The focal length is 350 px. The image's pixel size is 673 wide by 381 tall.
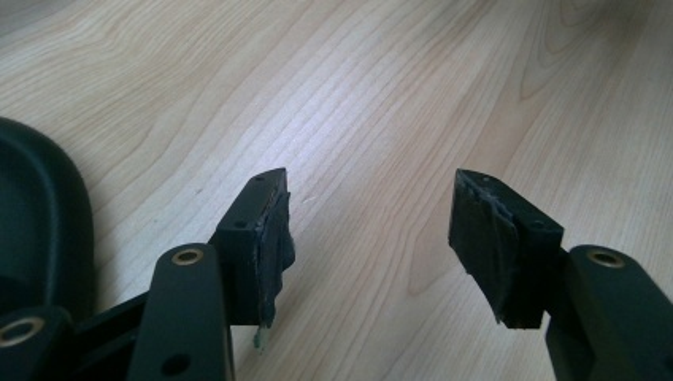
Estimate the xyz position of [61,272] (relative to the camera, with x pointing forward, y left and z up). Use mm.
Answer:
(107, 86, -26)

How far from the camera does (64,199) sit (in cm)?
11.6

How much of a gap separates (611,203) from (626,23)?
142mm

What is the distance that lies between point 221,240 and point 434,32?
17.7cm

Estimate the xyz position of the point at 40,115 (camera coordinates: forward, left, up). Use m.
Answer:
(0.139, 0.121, 0.031)

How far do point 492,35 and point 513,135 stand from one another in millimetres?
67

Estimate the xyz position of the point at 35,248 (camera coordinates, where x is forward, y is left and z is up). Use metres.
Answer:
(0.108, 0.095, -0.018)

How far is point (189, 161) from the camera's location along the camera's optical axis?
0.471 feet

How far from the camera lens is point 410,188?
158mm

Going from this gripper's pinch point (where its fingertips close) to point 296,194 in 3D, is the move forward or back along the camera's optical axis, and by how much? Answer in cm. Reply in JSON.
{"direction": "forward", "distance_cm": 3.6}

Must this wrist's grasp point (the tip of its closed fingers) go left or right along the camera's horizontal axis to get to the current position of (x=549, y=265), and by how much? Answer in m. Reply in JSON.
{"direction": "right", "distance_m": 0.031}

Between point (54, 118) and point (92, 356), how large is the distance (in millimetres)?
122

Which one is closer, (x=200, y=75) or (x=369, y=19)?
(x=200, y=75)

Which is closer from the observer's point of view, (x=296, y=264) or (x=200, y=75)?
(x=296, y=264)

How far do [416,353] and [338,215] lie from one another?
63 millimetres

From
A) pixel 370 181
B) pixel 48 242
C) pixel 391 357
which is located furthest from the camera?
pixel 370 181

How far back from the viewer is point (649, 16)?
238 mm

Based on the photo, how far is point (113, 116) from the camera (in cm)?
14.4

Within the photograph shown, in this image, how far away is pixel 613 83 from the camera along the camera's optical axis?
208mm

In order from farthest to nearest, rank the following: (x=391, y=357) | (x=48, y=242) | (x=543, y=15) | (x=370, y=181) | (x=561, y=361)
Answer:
(x=543, y=15) → (x=370, y=181) → (x=391, y=357) → (x=48, y=242) → (x=561, y=361)

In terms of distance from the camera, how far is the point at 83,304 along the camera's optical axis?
0.363ft

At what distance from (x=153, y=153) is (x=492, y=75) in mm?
178

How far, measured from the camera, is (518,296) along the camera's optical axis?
69mm

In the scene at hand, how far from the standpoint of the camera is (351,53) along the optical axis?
17.9cm

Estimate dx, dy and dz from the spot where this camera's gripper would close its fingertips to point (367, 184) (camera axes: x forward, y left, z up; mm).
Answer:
(43, -4, 4)

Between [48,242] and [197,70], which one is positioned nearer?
[48,242]

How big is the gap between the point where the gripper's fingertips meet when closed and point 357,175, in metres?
0.04
